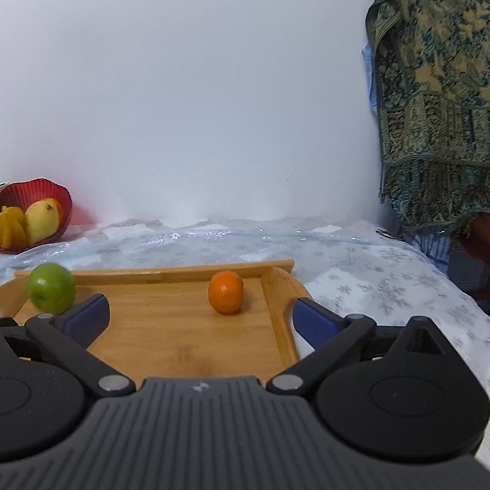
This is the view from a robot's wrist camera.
Is it untrue that the small orange located at 226,283 is not left of the apple located at 51,283? Answer: no
For someone facing the lens head-on, which arm, left or right, would have to reach across their body to touch the tray located at 164,328? Answer: left
Is this statement false or true: the small orange located at 226,283 is not to the left of the apple located at 51,283? Answer: true
Moving the tray located at 164,328 away from the photo's centre by pushing: which side is the pusher on, left or right? Answer: right
